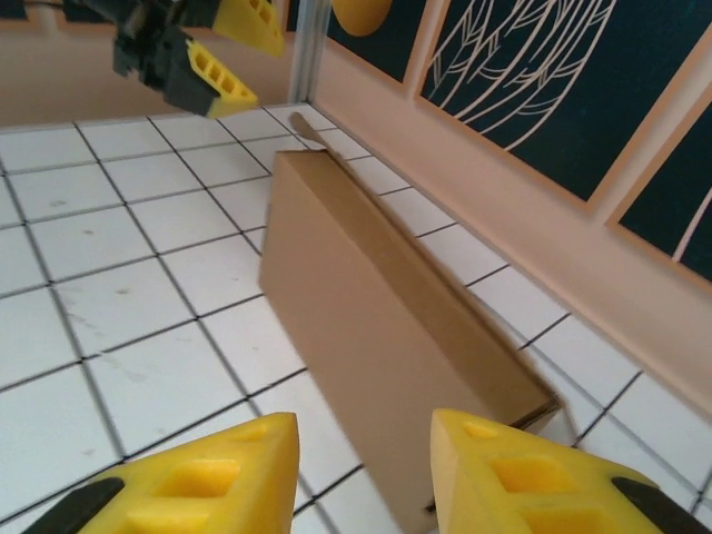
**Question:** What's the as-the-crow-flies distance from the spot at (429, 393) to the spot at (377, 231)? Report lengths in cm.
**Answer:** 11.7

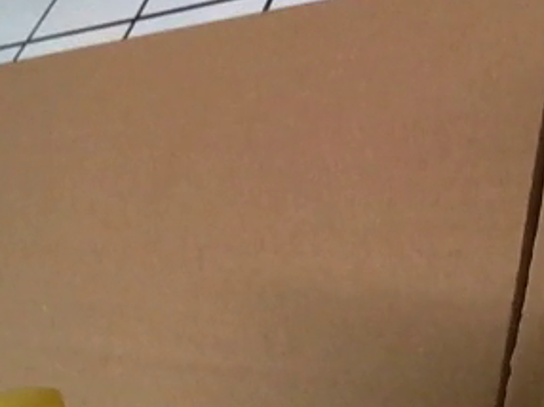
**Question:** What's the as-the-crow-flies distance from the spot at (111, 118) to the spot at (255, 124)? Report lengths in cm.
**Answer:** 7.0

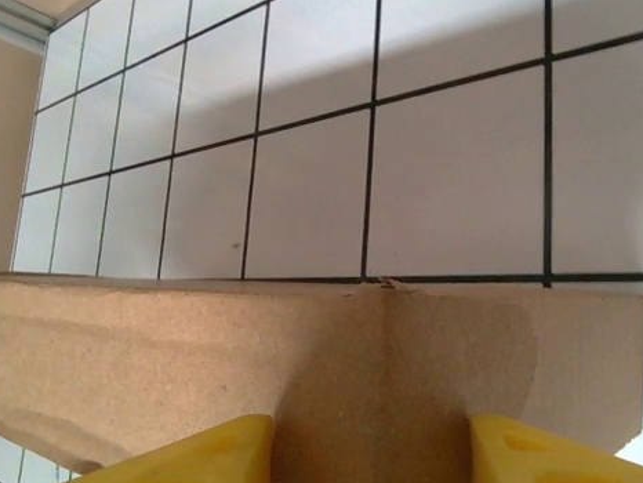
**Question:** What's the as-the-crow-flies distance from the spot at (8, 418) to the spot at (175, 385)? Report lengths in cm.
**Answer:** 9.5

